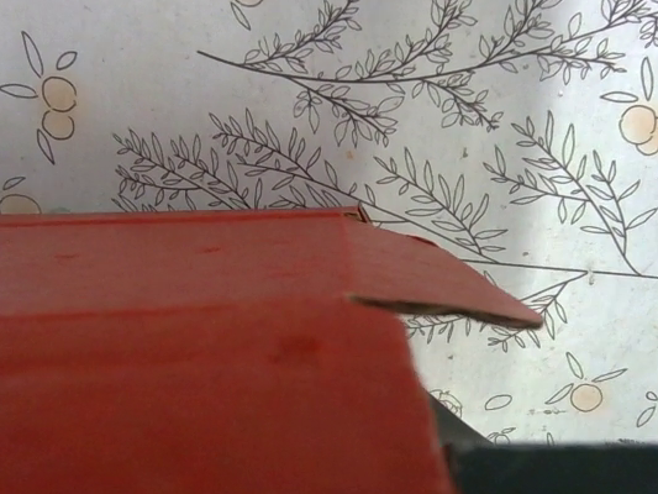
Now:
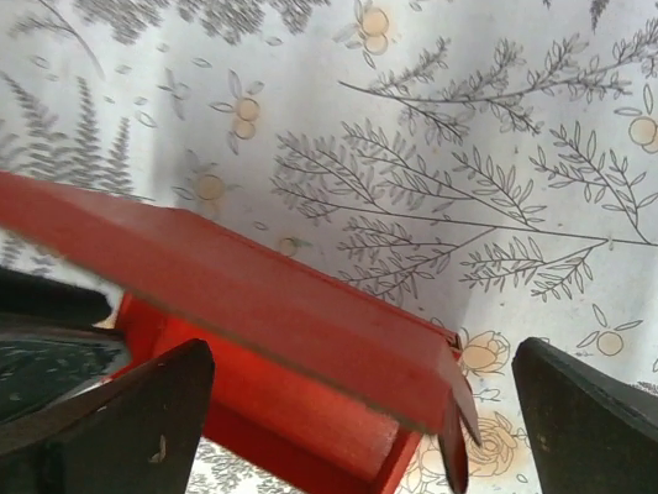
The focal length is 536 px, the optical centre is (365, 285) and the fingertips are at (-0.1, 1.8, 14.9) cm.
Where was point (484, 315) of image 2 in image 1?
[428, 371]
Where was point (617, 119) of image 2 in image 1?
[604, 107]
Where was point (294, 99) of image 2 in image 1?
[130, 77]
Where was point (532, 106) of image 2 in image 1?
[487, 89]
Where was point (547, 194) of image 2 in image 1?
[508, 213]
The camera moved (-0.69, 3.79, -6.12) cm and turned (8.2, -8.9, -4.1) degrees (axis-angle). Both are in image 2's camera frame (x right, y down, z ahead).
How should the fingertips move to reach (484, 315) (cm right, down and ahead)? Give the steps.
In image 1: (428, 371)
Lens distortion: small
Corrected for the turn = (428, 371) rotated by (-8.2, 8.9, 4.1) degrees = (509, 464)
Disparity in y = 464 - 315 = 149 px
Pixels from centre = 464 - 285 = 179 px
Depth = (focal length * move down - pixels from centre * move ahead) / disparity = (536 * 3.79 - 179 * (-6.12)) / 149 = (2031.44 - (-1095.48)) / 149 = 3126.92 / 149 = 21.0 cm
Right of the camera = (x - centre x) * depth / focal length = (484 - 365) * 21.0 / 536 = 4.7 cm
Down from the camera = (y - centre y) * depth / focal length = (315 - 285) * 21.0 / 536 = 1.2 cm
Offset = (right, down, depth) - fingertips = (4.7, 1.2, 21.0) - (-0.1, 1.8, 14.9) = (4.8, -0.6, 6.1) cm
Between the fingers? no
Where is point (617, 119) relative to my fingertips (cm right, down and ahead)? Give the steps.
In image 1: (604, 107)
Lens distortion: small
Corrected for the turn = (604, 107) rotated by (-8.2, 8.9, 4.1) degrees = (712, 198)
Disparity in x = 712 - 617 = 95 px
Pixels from centre = 712 - 365 = 347 px
Depth = (focal length * move right - pixels from centre * move ahead) / disparity = (536 * (-0.69) - 347 * (-6.12)) / 95 = (-369.84 - (-2123.64)) / 95 = 1753.8 / 95 = 18.5 cm
Right of the camera = (x - centre x) * depth / focal length = (617 - 365) * 18.5 / 536 = 8.7 cm
Down from the camera = (y - centre y) * depth / focal length = (119 - 285) * 18.5 / 536 = -5.7 cm
Offset = (right, down, depth) - fingertips = (8.7, -5.7, 18.5) - (-0.1, 1.8, 14.9) = (8.8, -7.5, 3.6) cm
Between the fingers? no
